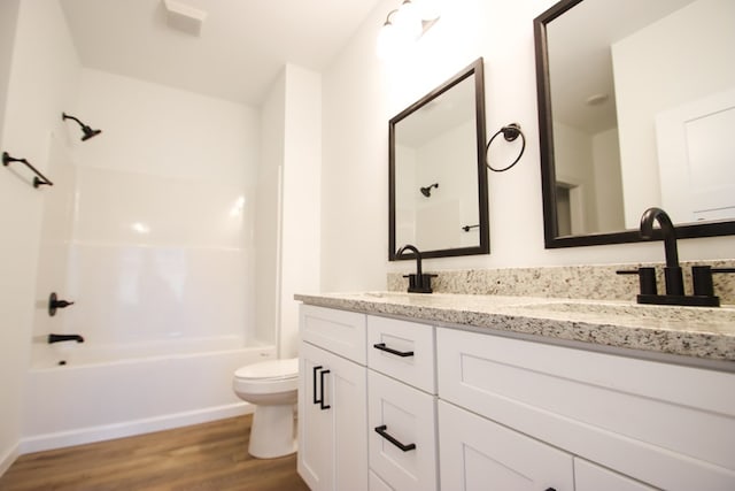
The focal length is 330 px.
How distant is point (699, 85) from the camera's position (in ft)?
2.70

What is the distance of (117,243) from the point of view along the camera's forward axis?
2.59m

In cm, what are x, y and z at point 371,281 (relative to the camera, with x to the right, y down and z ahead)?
(2, 21, 196)

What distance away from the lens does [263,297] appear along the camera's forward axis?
108 inches

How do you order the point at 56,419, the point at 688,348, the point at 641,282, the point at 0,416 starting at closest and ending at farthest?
1. the point at 688,348
2. the point at 641,282
3. the point at 0,416
4. the point at 56,419

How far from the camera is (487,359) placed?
25.2 inches

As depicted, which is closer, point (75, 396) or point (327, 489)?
point (327, 489)

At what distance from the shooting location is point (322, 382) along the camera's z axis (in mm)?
1222

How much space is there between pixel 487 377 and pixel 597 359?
0.21m

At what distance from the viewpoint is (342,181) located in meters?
2.33

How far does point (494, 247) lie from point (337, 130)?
5.26 ft

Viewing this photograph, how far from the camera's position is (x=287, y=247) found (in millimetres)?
2473

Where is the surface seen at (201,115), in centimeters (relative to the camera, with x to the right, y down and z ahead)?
(-150, -117, 300)

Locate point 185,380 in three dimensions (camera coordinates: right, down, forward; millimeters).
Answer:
(-1214, 896, 2213)

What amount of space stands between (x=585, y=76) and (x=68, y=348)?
333 cm

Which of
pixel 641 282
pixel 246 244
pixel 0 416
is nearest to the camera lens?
pixel 641 282

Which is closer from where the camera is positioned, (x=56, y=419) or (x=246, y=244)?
(x=56, y=419)

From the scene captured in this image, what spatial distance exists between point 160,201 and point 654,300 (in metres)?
3.17

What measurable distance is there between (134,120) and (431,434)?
3216 millimetres

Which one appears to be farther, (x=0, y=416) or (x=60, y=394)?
(x=60, y=394)

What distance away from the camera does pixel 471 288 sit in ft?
4.27

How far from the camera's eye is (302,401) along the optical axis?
1.45 metres

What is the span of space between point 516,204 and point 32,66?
2435mm
